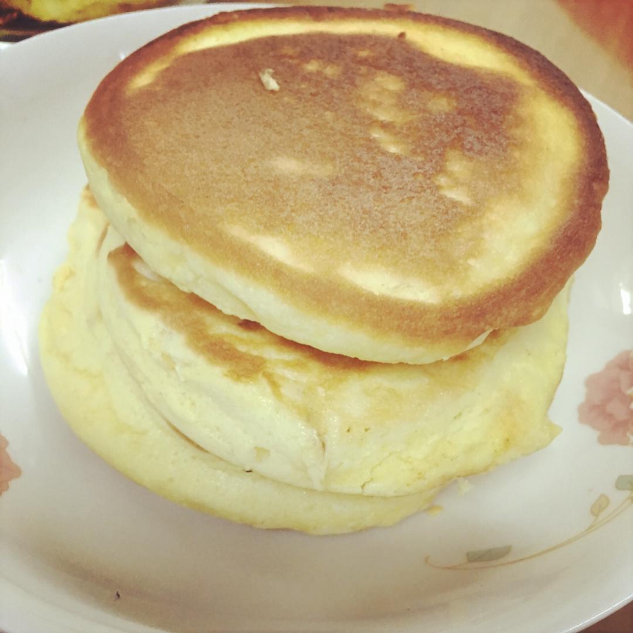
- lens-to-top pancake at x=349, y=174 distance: 19.0 centimetres
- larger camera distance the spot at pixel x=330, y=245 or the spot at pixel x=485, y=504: the spot at pixel x=485, y=504
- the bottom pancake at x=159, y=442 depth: 21.1 centimetres
